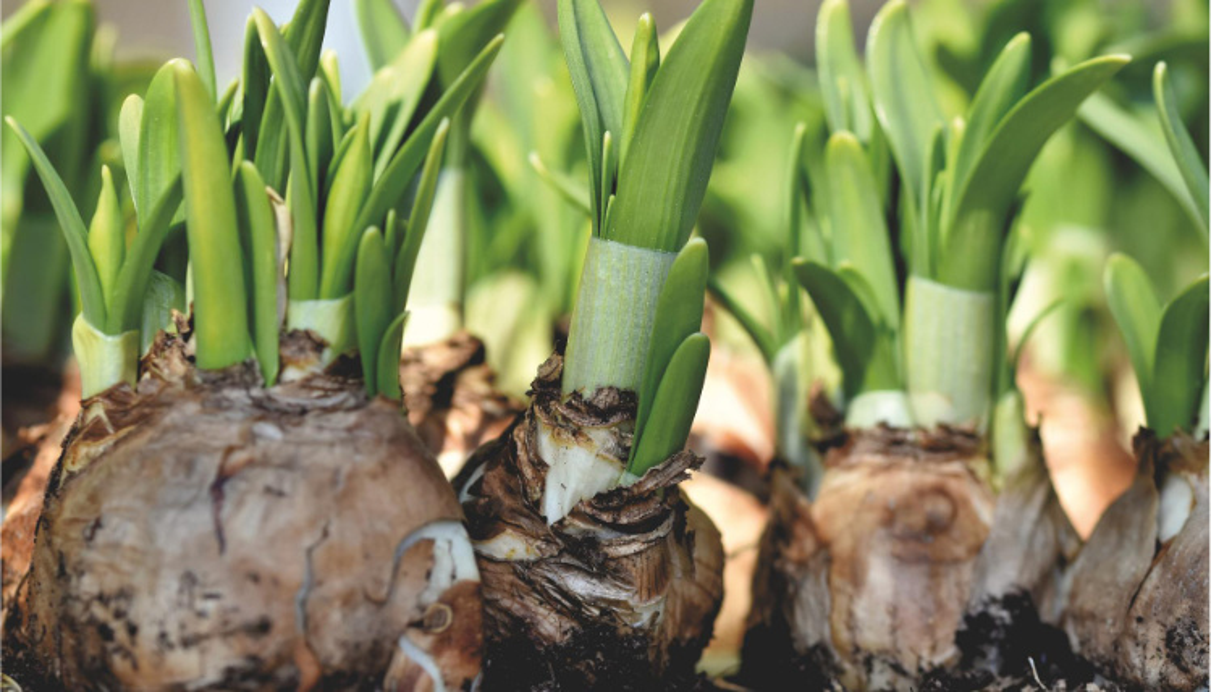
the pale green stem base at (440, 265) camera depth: 263 mm
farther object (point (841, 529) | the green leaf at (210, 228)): point (841, 529)
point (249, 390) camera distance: 197 mm
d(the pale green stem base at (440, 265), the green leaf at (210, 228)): 74 mm
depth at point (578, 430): 206 mm
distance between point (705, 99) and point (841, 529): 78 mm
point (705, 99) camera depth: 198 mm
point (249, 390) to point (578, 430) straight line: 47 mm
